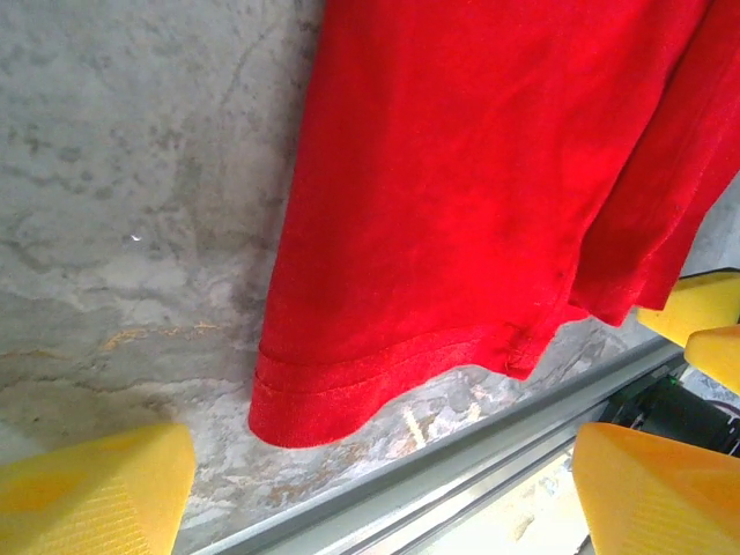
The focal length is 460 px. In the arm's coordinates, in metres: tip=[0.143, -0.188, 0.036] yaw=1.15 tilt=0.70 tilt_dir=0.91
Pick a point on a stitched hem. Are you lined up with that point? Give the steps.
Stitched hem: at (382, 376)
Where the gripper would land if lowered straight down: (338, 402)
Gap right in the image ≈ 0.014 m
Gap up in the image ≈ -0.001 m
Image right, in the arm's axes = (cos(yaw), sin(yaw)) = (cos(1.15), sin(1.15)) = (0.408, 0.913)
Image up, in the arm's axes = (-sin(yaw), cos(yaw)) = (-0.913, 0.408)
Move = gap right * image right + gap up * image up = 0.014 * (0.408, 0.913) + (-0.001) * (-0.913, 0.408) = (0.007, 0.012) m
Goal = tip + move = (0.143, -0.188) + (0.007, 0.012) = (0.150, -0.176) m
Length of the move = sqrt(0.007^2 + 0.012^2) = 0.014 m
Lined up (within 0.02 m)? 0.014 < 0.02, so yes
